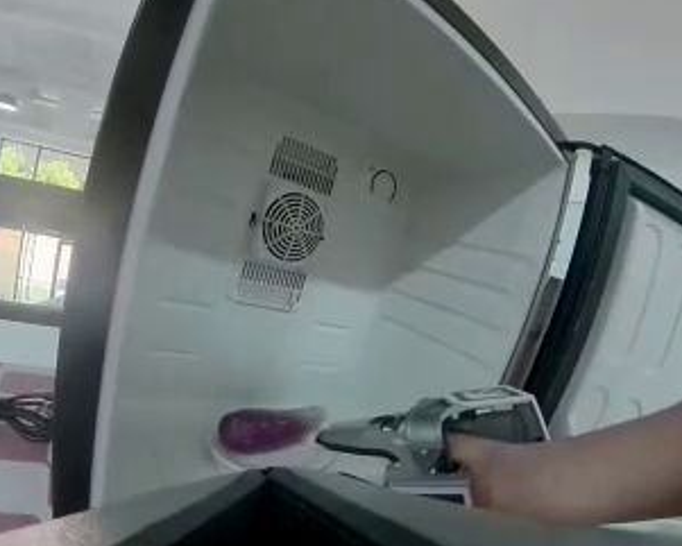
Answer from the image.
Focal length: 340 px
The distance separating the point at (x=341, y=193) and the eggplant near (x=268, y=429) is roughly 30.7 cm.
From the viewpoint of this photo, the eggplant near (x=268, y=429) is 33.5 cm away.
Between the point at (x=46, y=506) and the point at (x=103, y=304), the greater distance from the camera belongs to the point at (x=46, y=506).
